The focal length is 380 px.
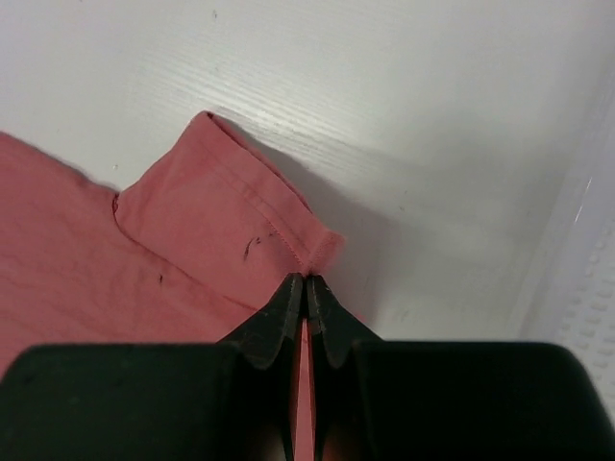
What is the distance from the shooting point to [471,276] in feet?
0.838

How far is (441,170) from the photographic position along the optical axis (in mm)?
245

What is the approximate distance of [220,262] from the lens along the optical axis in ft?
0.863

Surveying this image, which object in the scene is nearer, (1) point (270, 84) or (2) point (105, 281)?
(1) point (270, 84)

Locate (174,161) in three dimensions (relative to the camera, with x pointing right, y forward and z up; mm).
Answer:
(-89, 260, 46)

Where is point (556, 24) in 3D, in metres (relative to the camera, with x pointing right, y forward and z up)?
(0.147, 0.218, 0.119)

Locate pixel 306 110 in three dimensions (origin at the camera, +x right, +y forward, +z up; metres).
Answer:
(0.001, 0.251, 0.078)

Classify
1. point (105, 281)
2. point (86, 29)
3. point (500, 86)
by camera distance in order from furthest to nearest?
1. point (105, 281)
2. point (86, 29)
3. point (500, 86)

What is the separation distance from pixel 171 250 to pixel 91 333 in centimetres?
11.5

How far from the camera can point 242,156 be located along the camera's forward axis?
0.789 feet

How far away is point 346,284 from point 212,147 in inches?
5.20

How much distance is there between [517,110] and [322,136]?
0.122 meters

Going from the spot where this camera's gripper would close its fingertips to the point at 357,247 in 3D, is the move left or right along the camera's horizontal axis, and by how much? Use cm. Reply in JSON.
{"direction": "right", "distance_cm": 3.7}

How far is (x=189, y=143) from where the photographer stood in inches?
10.03

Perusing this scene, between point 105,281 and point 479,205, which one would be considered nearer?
point 479,205

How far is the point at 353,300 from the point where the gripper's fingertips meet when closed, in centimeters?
13.2

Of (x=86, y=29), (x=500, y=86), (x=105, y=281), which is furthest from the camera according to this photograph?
(x=105, y=281)

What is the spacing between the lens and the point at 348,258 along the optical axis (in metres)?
0.267

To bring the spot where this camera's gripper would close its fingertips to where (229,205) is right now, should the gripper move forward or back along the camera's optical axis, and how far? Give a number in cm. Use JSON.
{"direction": "forward", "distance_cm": 9.8}

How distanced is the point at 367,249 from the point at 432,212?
0.164 ft

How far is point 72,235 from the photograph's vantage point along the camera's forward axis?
0.981 ft

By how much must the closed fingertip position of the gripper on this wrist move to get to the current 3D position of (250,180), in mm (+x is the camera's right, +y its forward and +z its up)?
(-34, 88, 51)

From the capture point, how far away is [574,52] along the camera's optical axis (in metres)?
0.220

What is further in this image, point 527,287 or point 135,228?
point 135,228

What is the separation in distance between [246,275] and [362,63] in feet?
0.516

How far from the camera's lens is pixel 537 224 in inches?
9.52

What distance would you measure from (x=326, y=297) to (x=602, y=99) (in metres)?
0.224
